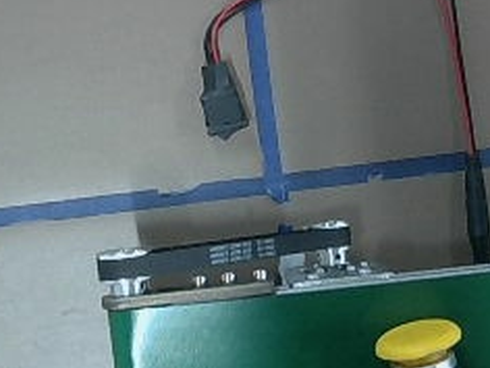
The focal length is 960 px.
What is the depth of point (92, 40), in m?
0.504
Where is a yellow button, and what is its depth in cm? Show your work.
Location: (414, 344)
Endpoints: (376, 342), (457, 342)
Span in pixels = 457 − 376 = 81 px
Real span ≈ 3.7 cm
Depth = focal length × real span / span in pixels = 960 × 3.7 / 81 = 43.9 cm
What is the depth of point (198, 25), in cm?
50.4
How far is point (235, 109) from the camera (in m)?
0.496
